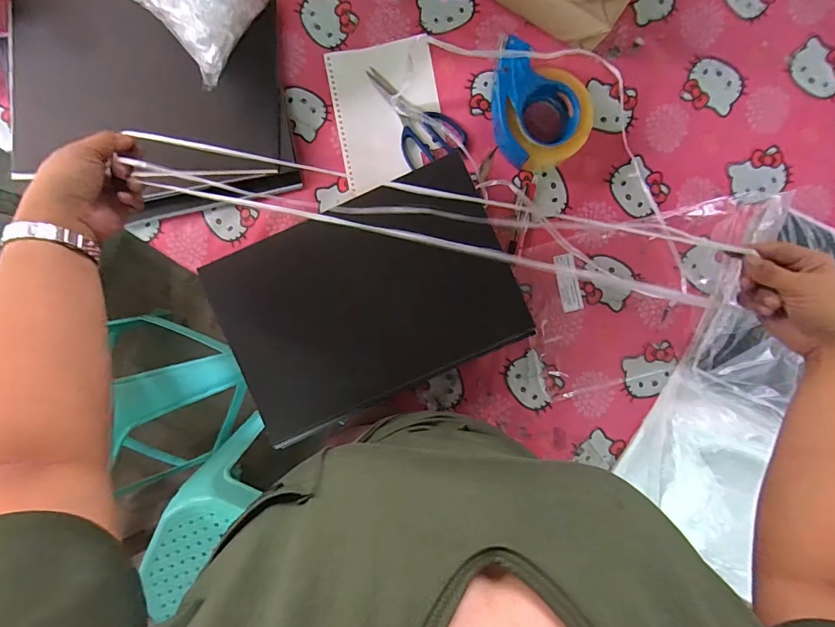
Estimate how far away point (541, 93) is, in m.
0.527
